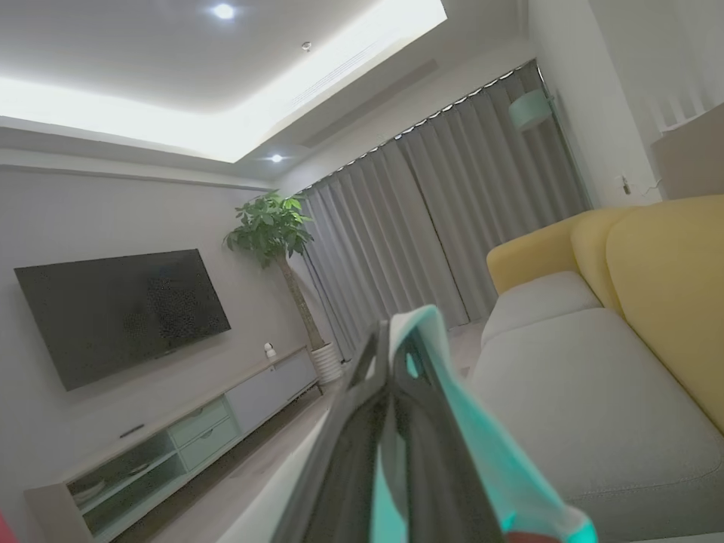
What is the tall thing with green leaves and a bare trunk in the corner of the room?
It is a potted plant that looks like a small tree.
For my lab report, what is the width of the wall-mounted TV at (124, 311)?
Approx. 0.7 m.
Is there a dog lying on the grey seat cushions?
No, there is no dog on the cushions.
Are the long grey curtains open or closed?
Closed
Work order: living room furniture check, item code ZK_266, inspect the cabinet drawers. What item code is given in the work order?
The item code is ZK_266.
